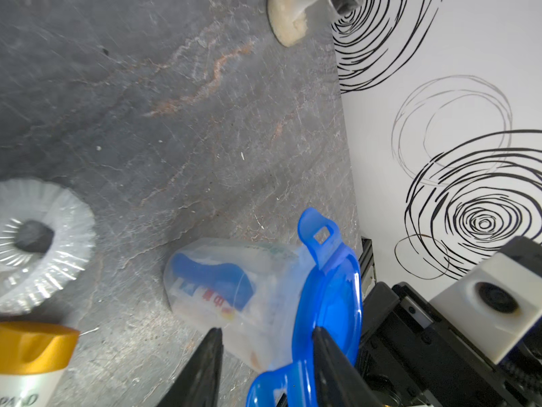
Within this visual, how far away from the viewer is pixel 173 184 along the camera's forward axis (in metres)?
0.206

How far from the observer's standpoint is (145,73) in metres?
0.188

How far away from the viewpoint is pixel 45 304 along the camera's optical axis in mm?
142

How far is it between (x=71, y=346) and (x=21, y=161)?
11.0 cm

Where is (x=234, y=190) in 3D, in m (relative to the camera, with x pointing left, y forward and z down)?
(0.043, 0.263, -0.014)

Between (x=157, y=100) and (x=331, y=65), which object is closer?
(x=157, y=100)

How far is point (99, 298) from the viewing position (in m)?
0.162

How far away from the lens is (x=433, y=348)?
0.583 feet

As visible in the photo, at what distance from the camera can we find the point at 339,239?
0.127m

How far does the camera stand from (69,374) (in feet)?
0.489

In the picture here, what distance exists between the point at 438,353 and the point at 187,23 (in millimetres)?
344

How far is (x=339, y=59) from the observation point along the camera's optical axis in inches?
21.01

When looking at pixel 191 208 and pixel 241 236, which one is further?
pixel 241 236

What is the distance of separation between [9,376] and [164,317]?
9.4 centimetres

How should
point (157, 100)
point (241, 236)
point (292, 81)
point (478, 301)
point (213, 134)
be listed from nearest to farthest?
point (478, 301)
point (157, 100)
point (213, 134)
point (241, 236)
point (292, 81)

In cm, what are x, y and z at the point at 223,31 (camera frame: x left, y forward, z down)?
(5.4, 25.4, -18.0)

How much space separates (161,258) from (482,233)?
619mm

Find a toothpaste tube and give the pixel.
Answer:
(215, 282)
